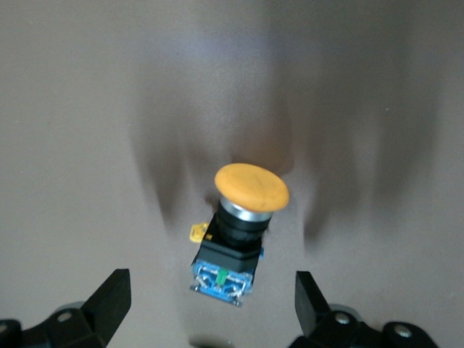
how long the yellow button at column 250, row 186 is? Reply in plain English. Measured end to end, the yellow button at column 250, row 186 is approximately 0.04 meters.
